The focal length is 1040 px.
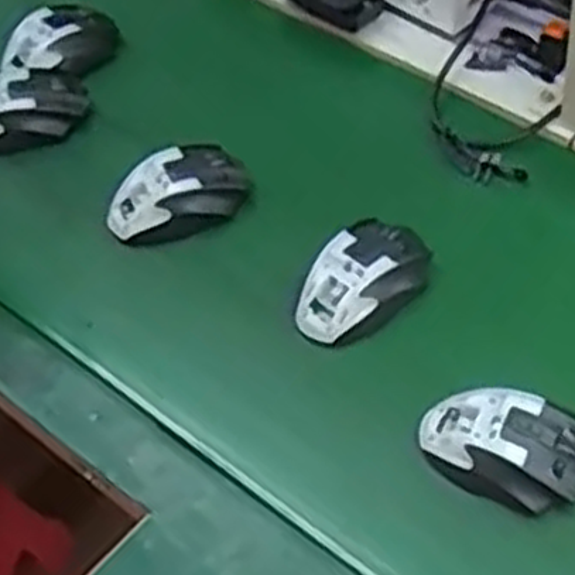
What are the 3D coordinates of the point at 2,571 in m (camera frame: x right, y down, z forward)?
(-0.373, 0.374, 1.374)

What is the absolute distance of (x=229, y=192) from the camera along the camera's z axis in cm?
86.4

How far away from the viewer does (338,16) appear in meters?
1.000

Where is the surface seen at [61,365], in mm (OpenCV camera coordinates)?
(-169, 59, 793)

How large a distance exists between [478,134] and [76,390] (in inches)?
15.46

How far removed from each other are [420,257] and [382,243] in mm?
31

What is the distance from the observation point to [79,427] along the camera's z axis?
2.424ft

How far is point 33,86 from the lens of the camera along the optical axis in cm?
96.7

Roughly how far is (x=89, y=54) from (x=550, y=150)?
0.452 meters

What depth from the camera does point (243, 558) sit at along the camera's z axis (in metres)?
0.671

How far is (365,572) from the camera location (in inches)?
25.73

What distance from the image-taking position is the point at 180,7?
3.560 feet

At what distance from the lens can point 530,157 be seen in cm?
86.3

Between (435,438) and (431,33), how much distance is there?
45.5cm

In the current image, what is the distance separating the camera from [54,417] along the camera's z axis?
741mm

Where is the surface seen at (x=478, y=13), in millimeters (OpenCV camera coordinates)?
(177, -252, 963)
